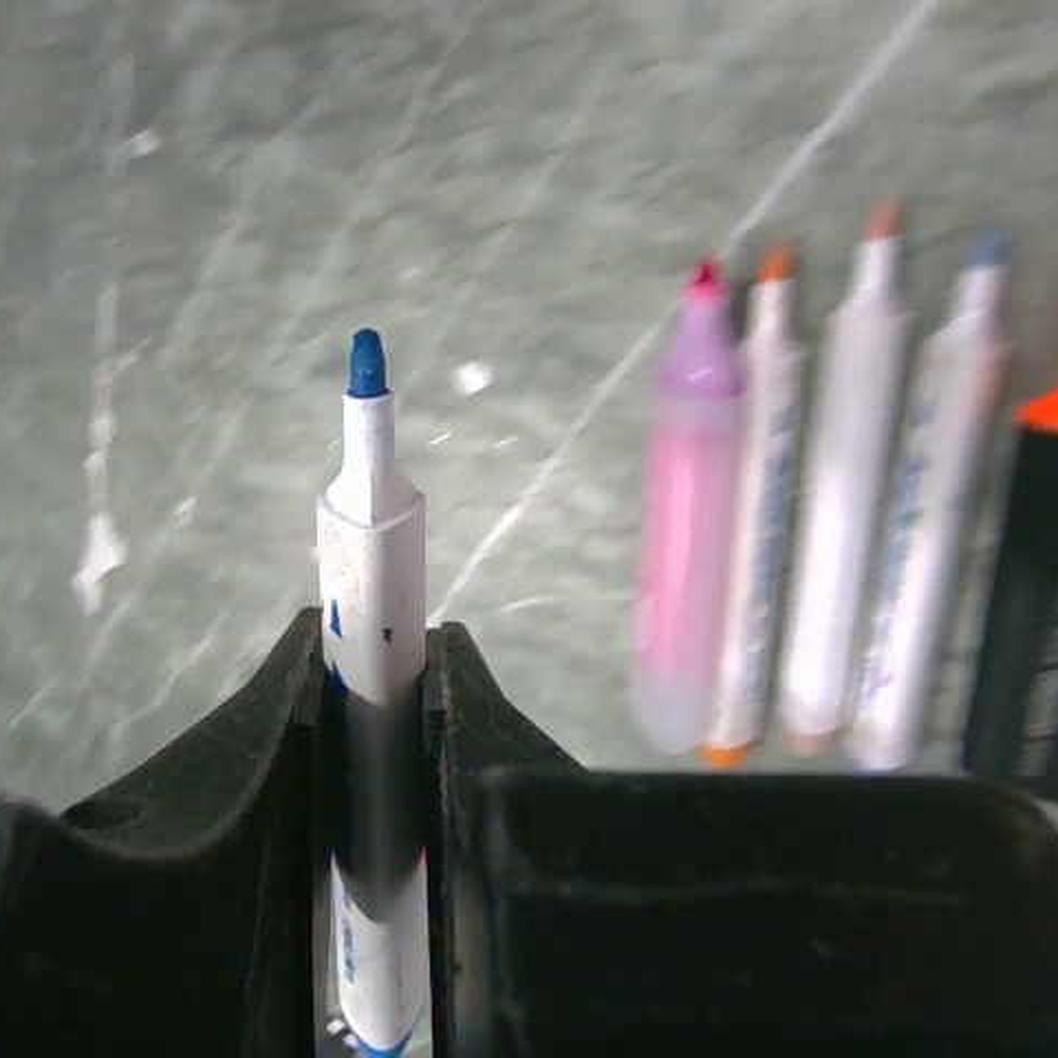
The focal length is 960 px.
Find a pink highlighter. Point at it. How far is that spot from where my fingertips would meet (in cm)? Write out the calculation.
Where the fingertips would meet: at (392, 645), depth ≈ 14.9 cm
Pink highlighter: at (702, 373), depth ≈ 18.4 cm
Ahead = object depth − fingertip depth = 18.4 − 14.9 = 3.5 cm
Right of the fingertips ≈ 5.8 cm
Down from the fingertips ≈ -4.8 cm
Straight-line distance = √(ahead² + right² + down²) = √(3.5² + 5.8² + (-4.8)²) = 8.3 cm
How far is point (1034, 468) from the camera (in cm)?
16.5
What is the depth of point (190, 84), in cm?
24.1
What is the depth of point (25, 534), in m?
0.324
